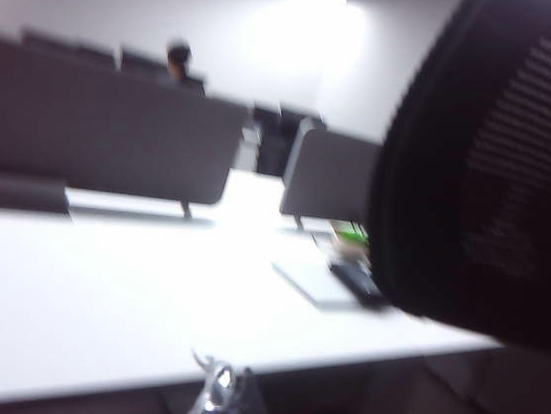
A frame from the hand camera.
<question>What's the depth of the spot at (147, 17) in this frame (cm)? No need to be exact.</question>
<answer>About 317 cm from the camera.</answer>
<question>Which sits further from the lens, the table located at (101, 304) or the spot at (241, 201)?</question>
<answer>That would be the spot at (241, 201).</answer>
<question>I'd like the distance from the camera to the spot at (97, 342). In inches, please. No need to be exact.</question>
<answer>The spot at (97, 342) sits about 24 in away.</answer>
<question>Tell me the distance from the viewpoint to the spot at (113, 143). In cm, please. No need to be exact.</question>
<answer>Around 115 cm.</answer>
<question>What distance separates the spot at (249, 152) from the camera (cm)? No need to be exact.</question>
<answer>About 343 cm from the camera.</answer>
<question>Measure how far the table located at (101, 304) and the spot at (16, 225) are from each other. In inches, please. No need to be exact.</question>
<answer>approx 13 in</answer>
